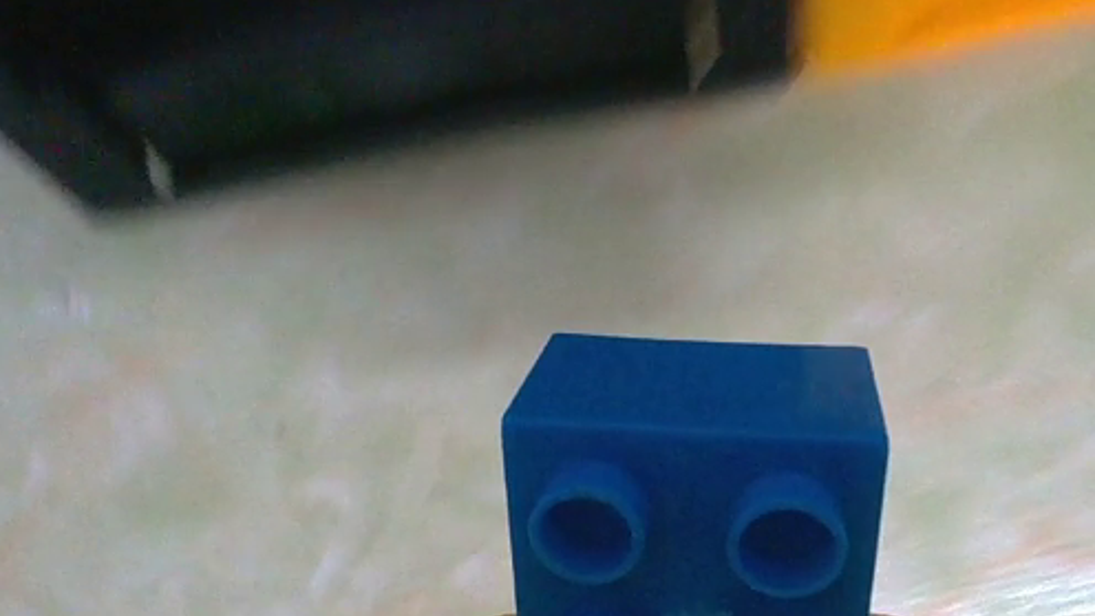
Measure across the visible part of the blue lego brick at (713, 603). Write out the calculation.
Real size ~ 3.2 cm
Opposite edges: (517, 603), (868, 603)
Apparent size = 868 - 517 = 351 px
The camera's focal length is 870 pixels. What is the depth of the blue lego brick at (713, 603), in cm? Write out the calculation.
Depth = focal length * real size / apparent size = 870 * 3.2 / 351 = 7.9 cm
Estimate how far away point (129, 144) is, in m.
0.132
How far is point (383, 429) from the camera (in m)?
0.180
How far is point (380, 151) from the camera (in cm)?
14.3
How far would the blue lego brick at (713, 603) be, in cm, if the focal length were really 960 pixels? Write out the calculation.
Depth = focal length * real size / apparent size = 960 * 3.2 / 351 = 8.8 cm
